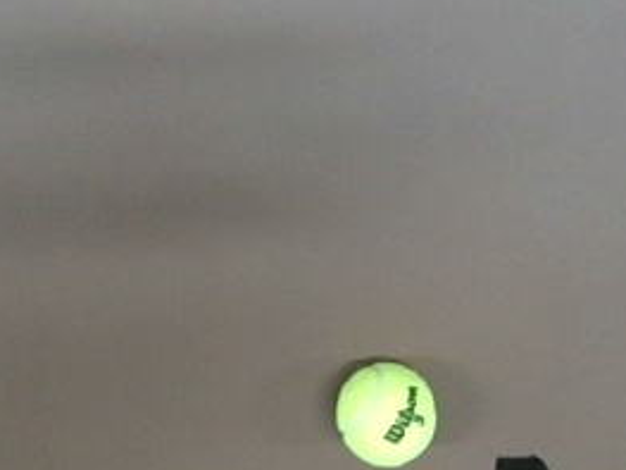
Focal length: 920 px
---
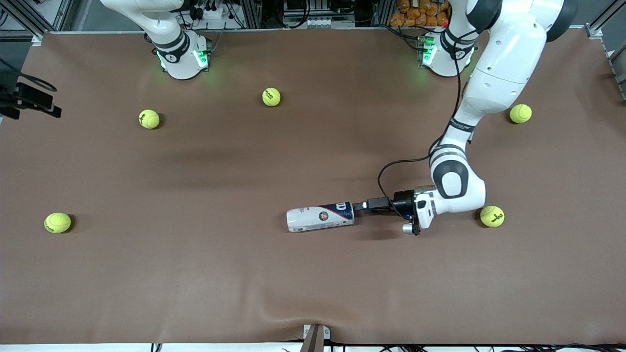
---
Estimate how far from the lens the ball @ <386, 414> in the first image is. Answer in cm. 60.3
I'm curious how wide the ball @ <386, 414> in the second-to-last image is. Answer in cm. 6.9
